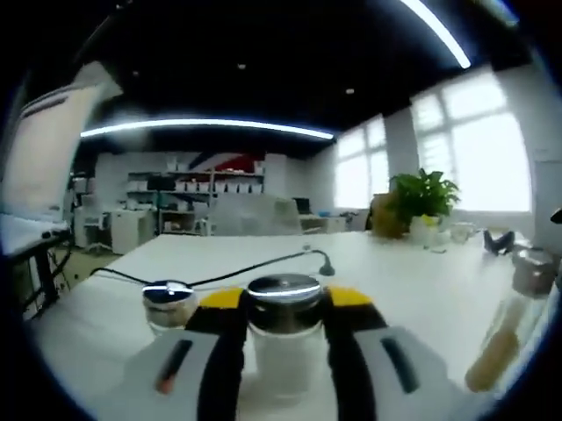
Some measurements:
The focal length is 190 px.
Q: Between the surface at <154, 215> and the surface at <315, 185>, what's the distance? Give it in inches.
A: 169.6 inches
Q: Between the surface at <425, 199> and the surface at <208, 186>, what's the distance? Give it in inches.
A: 189.5 inches
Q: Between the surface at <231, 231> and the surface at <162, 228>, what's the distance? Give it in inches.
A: 161.3 inches
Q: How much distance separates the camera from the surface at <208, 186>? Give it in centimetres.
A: 461.1 centimetres
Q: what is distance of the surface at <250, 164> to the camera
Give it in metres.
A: 5.084 metres
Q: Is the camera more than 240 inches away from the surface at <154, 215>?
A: Nope
